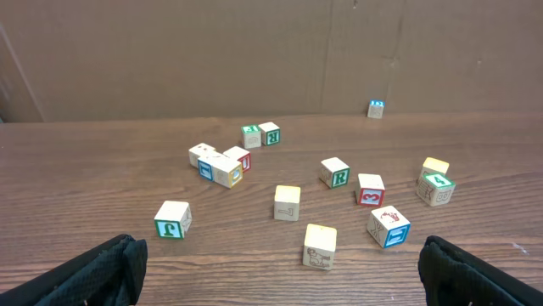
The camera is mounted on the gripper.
need width of the wooden cube @ 174,216
A) 9 millimeters
B) 41 millimeters
C) 25 millimeters
D) 15 millimeters
B
Based on this photo, what's the distance between the red-lettered cube @ 236,153 and the wooden cube @ 174,216?
A) 79 millimeters
B) 146 millimeters
B
depth from camera for the red-lettered cube @ 236,153
A) 419 millimeters
B) 154 millimeters
C) 254 millimeters
A
In this picture, how far from the camera is the wooden cube @ 174,216?
A) 34 millimeters
B) 146 millimeters
C) 70 millimeters
D) 303 millimeters
D
